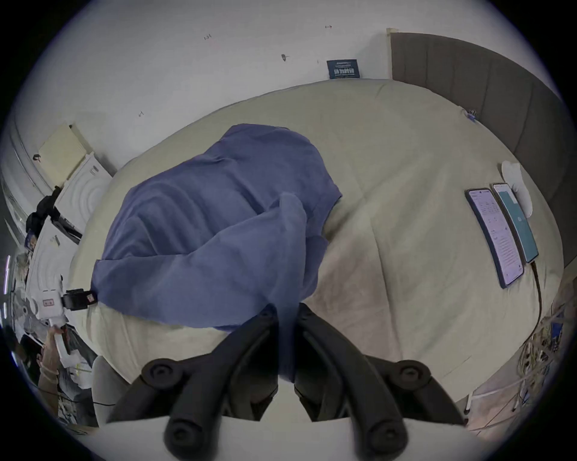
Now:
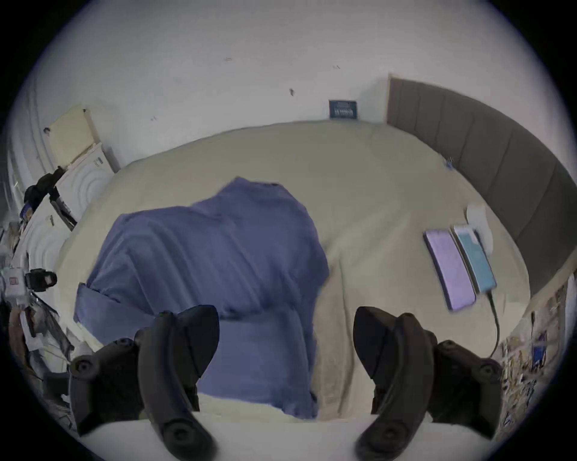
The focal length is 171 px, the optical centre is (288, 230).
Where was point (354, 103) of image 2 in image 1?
[354, 61]
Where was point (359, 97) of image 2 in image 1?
[358, 55]
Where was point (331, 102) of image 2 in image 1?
[329, 62]
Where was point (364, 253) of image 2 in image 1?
[404, 221]
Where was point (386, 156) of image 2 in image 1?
[403, 108]
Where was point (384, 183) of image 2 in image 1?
[409, 134]
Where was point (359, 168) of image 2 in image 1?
[376, 120]
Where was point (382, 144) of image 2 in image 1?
[394, 97]
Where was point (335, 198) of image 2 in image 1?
[353, 153]
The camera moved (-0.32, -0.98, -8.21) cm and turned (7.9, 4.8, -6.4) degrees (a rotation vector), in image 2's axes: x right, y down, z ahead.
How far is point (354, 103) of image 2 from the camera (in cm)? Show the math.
Same point in image 1: (354, 61)
Lens distortion: too large to triangulate
Depth ≈ 81.6 cm
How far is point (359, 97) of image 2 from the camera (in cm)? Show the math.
Same point in image 1: (358, 55)
Lens distortion: too large to triangulate
Depth ≈ 78.6 cm
